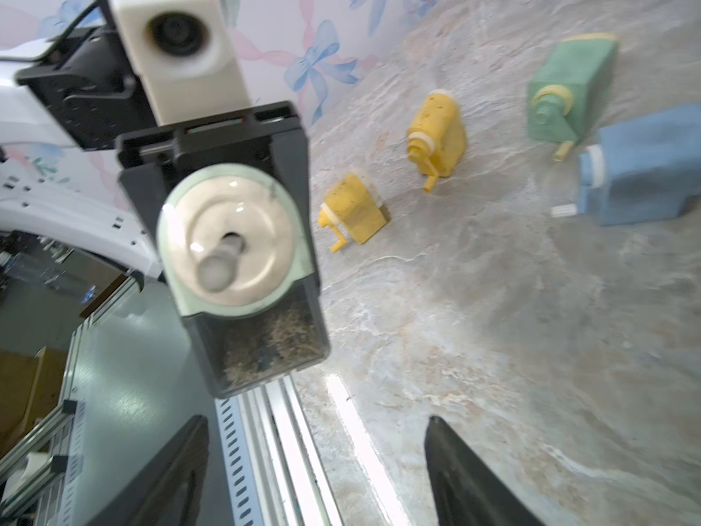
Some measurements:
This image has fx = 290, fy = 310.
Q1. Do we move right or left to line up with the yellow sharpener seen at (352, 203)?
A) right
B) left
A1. A

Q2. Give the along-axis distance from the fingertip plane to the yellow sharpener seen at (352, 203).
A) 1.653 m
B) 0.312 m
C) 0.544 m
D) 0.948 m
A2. B

